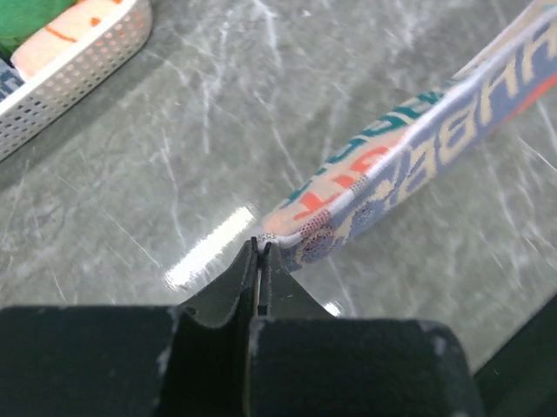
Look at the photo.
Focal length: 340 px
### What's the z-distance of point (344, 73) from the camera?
38.1 centimeters

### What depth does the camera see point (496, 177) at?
37.2 centimeters

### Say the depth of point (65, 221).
36.5 centimeters

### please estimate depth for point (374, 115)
37.7 centimeters

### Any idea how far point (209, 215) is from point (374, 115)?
21.3 centimeters

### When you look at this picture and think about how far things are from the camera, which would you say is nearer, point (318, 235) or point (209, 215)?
Point (318, 235)

